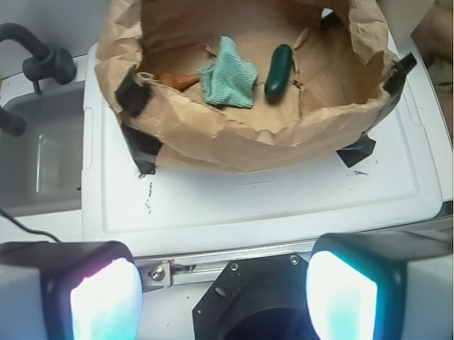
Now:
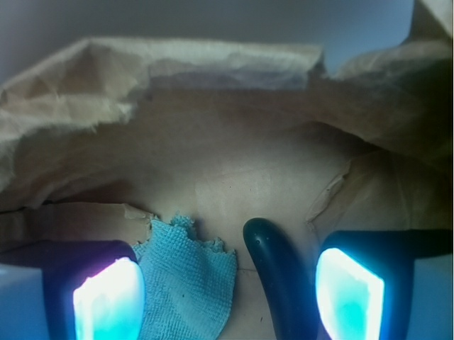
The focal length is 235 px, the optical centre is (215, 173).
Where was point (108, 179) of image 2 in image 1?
[189, 40]
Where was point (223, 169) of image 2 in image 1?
[251, 37]
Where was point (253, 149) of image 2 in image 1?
[266, 28]
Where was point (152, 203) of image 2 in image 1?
[214, 52]
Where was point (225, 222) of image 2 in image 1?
[253, 60]
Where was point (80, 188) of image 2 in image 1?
[170, 44]
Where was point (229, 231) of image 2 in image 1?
[255, 63]
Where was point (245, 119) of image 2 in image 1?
[265, 11]
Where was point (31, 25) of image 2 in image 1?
out of view
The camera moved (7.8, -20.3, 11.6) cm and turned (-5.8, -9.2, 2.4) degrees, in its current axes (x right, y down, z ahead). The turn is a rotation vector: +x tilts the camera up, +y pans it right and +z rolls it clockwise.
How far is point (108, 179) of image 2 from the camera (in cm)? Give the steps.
Same point in image 1: (189, 40)
Lens distortion: small
Corrected for the turn = (189, 40) rotated by (5.8, 9.2, -2.4) degrees = (220, 8)
Shift in y = 8 − 179 = -171 px
Pixels from centre = 8 − 173 = -165 px
Depth = (focal length × move down − pixels from centre × move ahead) ÷ shift = (235 × (-20.3) − (-165) × 11.6) ÷ (-171) = (-4770.5 − (-1914)) ÷ (-171) = -2856.5 ÷ (-171) = 16.7 cm
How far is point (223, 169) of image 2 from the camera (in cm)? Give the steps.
Same point in image 1: (251, 37)
Lens distortion: small
Corrected for the turn = (251, 37) rotated by (5.8, 9.2, -2.4) degrees = (288, -5)
Shift in y = -5 − 169 = -174 px
Pixels from centre = -5 − 173 = -178 px
Depth = (focal length × move down − pixels from centre × move ahead) ÷ shift = (235 × (-20.3) − (-178) × 11.6) ÷ (-174) = (-4770.5 − (-2064.8)) ÷ (-174) = -2705.7 ÷ (-174) = 15.5 cm
